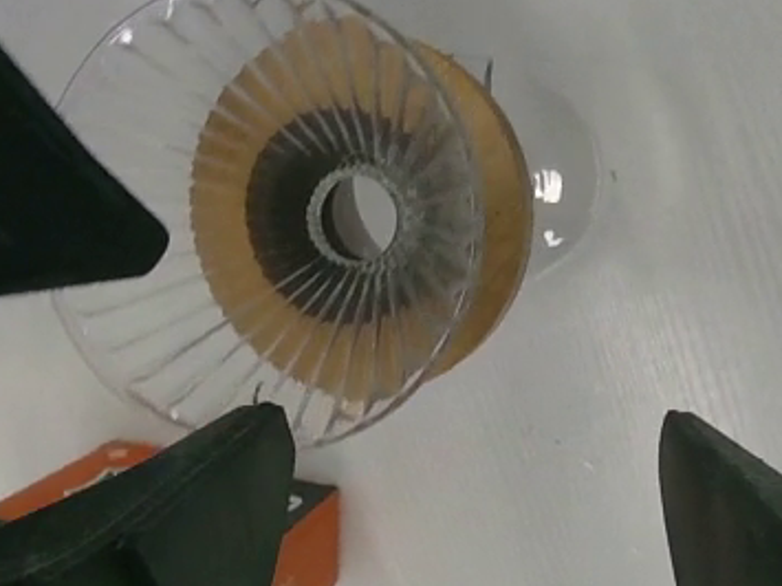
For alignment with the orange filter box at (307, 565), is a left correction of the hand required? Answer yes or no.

Yes

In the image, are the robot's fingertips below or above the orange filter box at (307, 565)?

Above

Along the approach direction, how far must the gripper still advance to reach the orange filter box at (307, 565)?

3.0 inches

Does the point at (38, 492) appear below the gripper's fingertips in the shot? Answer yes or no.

Yes

